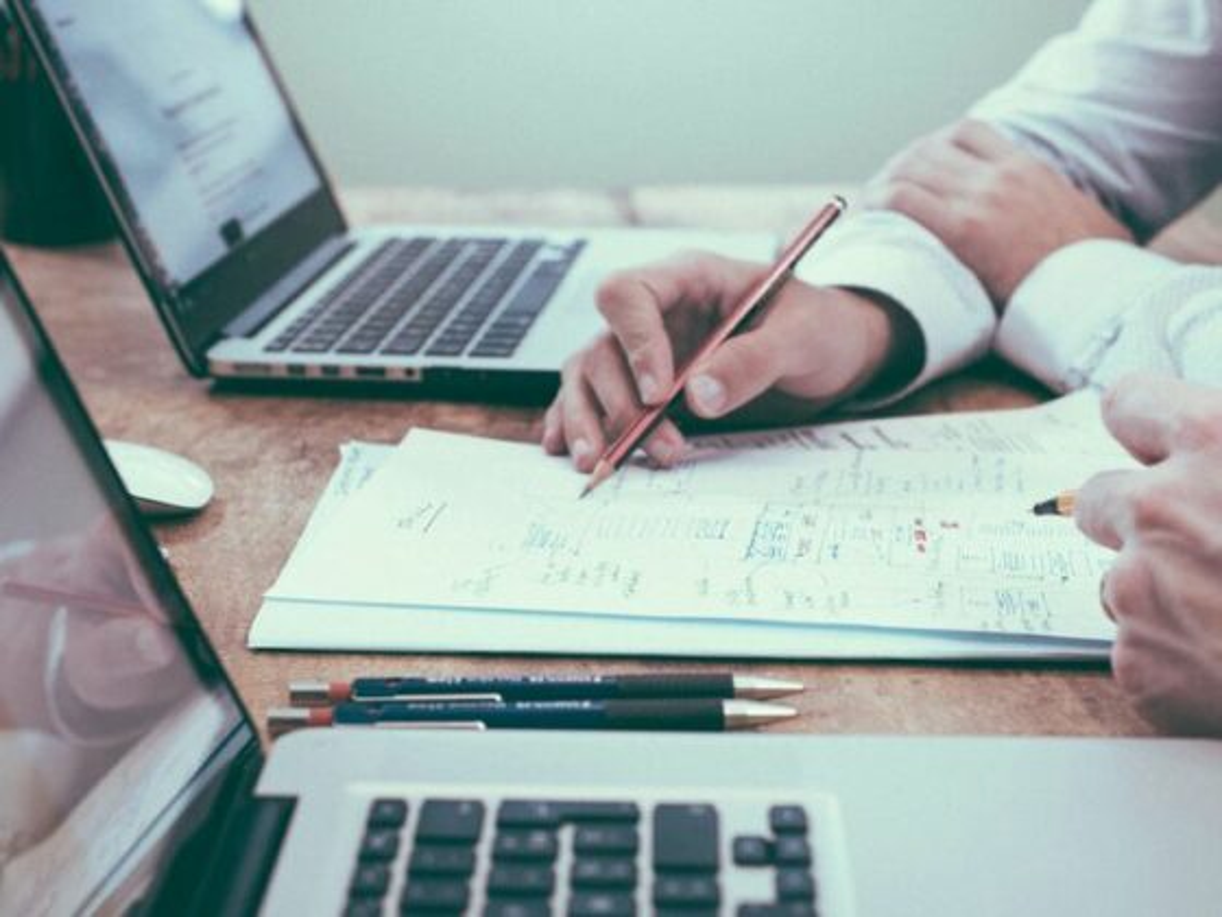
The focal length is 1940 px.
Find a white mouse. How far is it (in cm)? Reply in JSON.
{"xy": [160, 479], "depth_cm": 65.4}
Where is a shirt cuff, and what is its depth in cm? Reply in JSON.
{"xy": [908, 287], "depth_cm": 76.9}
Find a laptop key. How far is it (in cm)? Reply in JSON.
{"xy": [564, 813], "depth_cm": 47.2}
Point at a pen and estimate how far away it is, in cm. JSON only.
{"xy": [535, 717], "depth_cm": 53.0}
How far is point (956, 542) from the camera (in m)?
0.613
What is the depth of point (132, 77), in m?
0.781
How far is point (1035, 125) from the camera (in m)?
0.899
